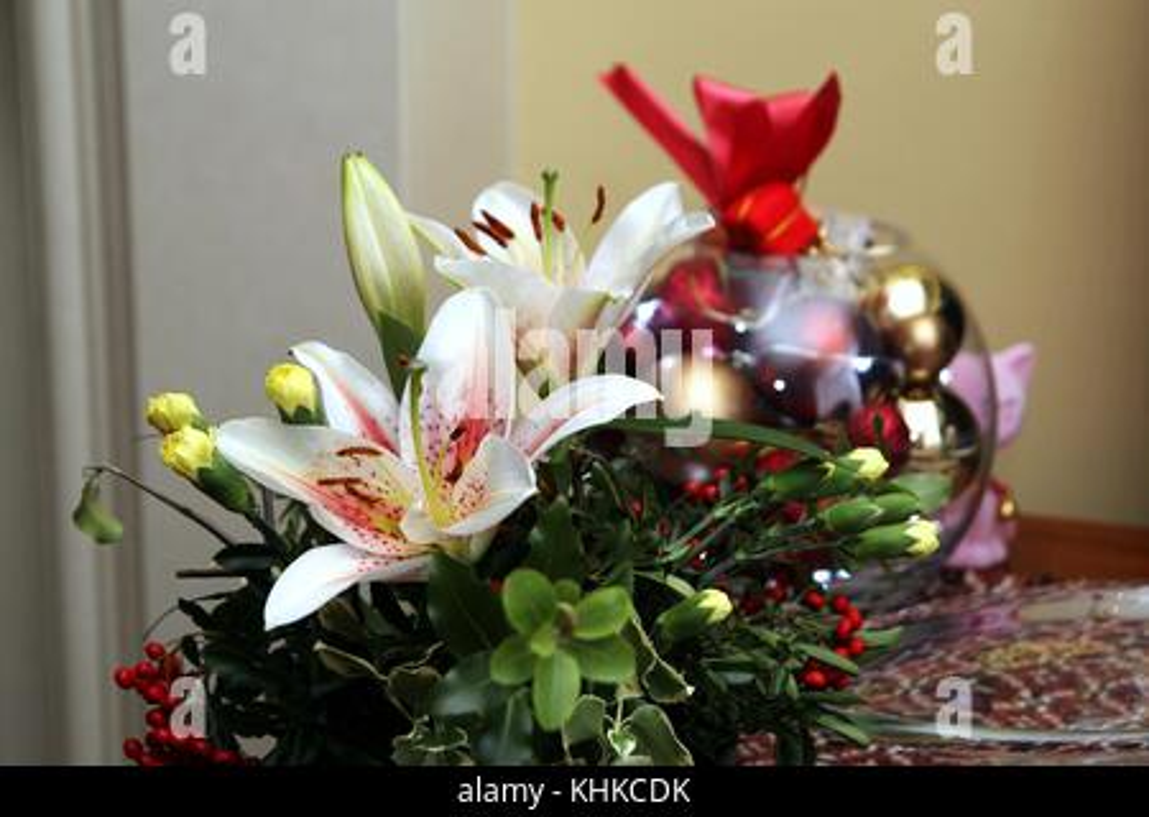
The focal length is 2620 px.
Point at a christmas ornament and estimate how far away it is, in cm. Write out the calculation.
Position in the image: (943, 437)
Opposite edges: (917, 394), (968, 483)
Span in pixels = √((968 - 917)² + (483 - 394)²) = 103 px
True span ≈ 6.8 cm
Distance = focal length × true span / span in pixels = 2620 × 6.8 / 103 = 173.0 cm
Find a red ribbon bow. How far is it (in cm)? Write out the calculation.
Position in the image: (744, 151)
Opposite edges: (614, 70), (815, 223)
Span in pixels = √((815 - 614)² + (223 - 70)²) = 253 px
True span ≈ 17.0 cm
Distance = focal length × true span / span in pixels = 2620 × 17.0 / 253 = 176.0 cm
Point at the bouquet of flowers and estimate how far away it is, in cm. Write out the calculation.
Position in the image: (504, 529)
Opposite edges: (75, 514), (933, 537)
Span in pixels = √((933 - 75)² + (537 - 514)²) = 858 px
True span ≈ 38.3 cm
Distance = focal length × true span / span in pixels = 2620 × 38.3 / 858 = 117.0 cm
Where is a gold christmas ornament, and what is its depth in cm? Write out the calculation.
Position in the image: (703, 402)
Opposite edges: (680, 483), (718, 358)
Span in pixels = √((718 - 680)² + (483 - 358)²) = 131 px
True span ≈ 8.1 cm
Distance = focal length × true span / span in pixels = 2620 × 8.1 / 131 = 162.0 cm
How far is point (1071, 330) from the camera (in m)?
2.142
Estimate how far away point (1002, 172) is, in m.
2.108
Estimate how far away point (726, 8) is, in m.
2.036
